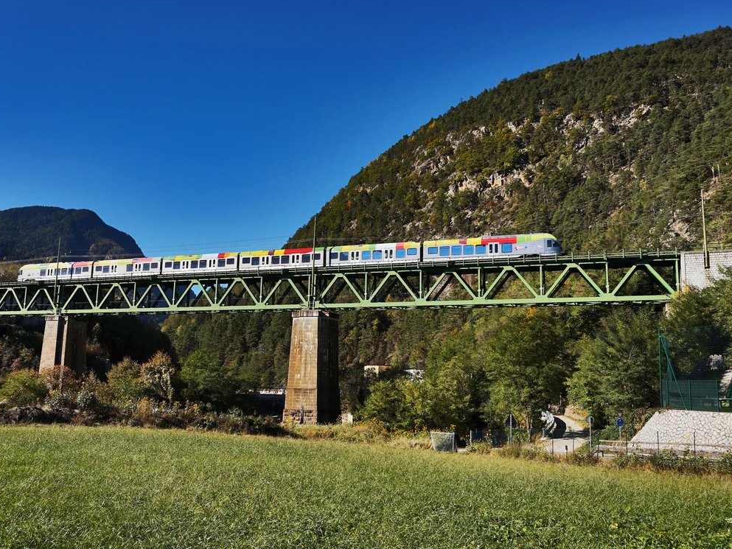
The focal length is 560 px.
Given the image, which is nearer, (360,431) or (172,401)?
(360,431)

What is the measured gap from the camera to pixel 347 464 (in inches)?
727

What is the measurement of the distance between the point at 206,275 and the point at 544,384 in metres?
33.0

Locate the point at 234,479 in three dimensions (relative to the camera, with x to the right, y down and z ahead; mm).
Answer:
(-3331, 5167, 13936)

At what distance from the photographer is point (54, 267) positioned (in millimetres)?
61423

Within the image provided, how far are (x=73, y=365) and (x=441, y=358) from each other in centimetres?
4456

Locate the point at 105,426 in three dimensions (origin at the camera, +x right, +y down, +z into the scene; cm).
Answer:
(-1441, 839, 3019)

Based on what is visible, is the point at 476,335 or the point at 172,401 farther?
the point at 476,335

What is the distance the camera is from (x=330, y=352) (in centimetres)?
5031

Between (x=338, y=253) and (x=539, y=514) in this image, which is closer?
(x=539, y=514)

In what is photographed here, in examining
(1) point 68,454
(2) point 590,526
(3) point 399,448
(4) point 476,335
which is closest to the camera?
(2) point 590,526

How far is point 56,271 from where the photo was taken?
201 feet

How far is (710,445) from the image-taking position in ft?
70.4

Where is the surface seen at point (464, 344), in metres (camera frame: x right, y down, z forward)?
(12.48, 8.96, 71.82)

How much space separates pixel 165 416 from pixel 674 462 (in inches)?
1046

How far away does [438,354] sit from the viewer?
76.5 m

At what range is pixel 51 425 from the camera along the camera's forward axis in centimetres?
2807

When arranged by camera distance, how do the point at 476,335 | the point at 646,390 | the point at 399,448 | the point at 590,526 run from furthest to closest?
1. the point at 476,335
2. the point at 646,390
3. the point at 399,448
4. the point at 590,526

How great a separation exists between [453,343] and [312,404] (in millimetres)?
32481

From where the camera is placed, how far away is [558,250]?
147 feet

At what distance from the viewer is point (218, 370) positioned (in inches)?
2171

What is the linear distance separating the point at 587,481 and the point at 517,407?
28195 millimetres

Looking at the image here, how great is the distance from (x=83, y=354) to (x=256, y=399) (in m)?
20.9
